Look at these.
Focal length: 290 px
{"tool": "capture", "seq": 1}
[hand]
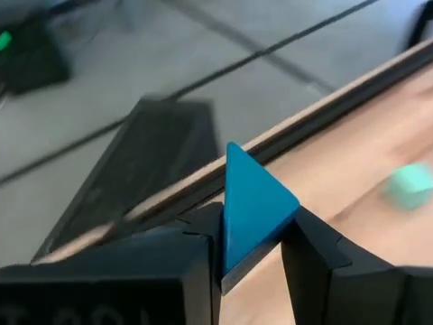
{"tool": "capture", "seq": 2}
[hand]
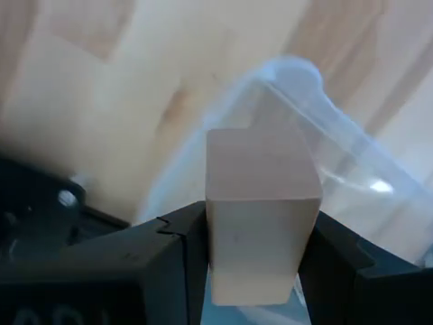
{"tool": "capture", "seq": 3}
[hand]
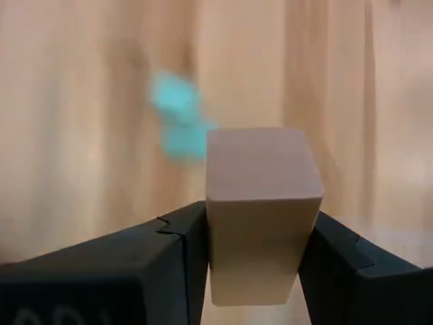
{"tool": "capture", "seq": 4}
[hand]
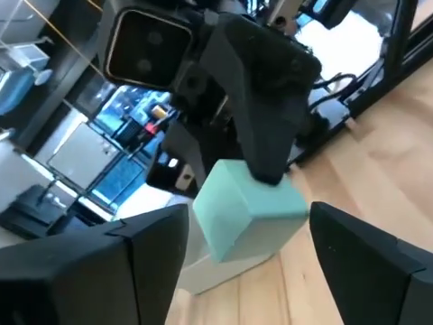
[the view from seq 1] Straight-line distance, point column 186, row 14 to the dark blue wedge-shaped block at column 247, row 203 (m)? 2.95 meters.
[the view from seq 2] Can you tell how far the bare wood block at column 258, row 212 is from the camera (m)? 0.07 meters.
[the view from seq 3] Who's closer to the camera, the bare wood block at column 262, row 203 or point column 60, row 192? The bare wood block at column 262, row 203.
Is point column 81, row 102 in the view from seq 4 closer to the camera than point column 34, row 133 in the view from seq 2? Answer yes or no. No.
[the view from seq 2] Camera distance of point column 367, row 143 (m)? 0.23 meters.
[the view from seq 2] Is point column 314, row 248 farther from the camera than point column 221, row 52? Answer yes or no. No.
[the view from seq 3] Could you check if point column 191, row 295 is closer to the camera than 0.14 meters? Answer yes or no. Yes.
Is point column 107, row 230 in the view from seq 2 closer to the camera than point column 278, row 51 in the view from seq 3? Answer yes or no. Yes.
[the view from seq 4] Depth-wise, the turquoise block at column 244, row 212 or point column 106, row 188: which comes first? The turquoise block at column 244, row 212.
